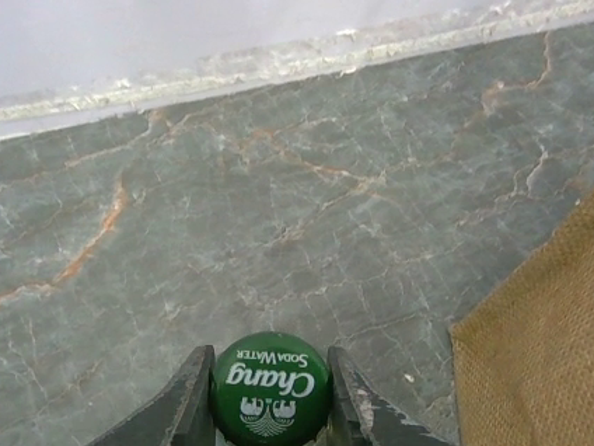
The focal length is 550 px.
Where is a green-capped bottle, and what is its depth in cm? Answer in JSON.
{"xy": [271, 390], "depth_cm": 11.5}
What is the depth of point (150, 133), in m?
0.359
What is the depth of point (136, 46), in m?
0.337
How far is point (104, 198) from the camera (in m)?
0.336
